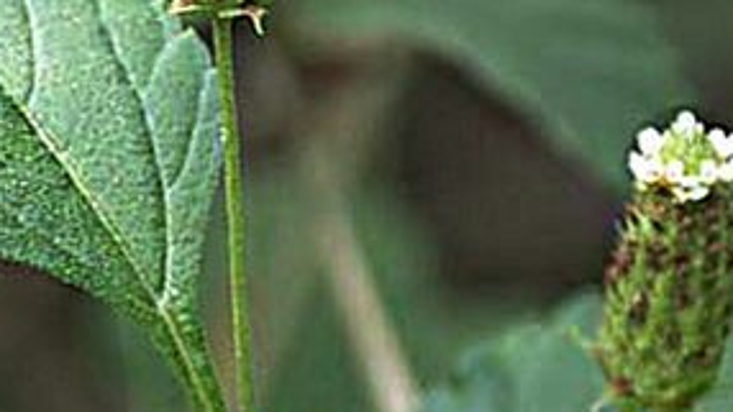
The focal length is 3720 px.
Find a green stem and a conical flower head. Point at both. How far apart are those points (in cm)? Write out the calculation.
Green stem: pixel (239, 254), depth ≈ 23.4 cm
Conical flower head: pixel (675, 267), depth ≈ 24.1 cm
Offset in the image plane ≈ 2.8 cm
Depth offset = 24.1 - 23.4 = 0.7 cm
Distance = √(offset in the image plane² + depth offset²) = √(2.8² + 0.7²) = 2.9 cm
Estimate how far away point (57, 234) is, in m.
0.239
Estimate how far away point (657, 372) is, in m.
0.247
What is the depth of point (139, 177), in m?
0.244
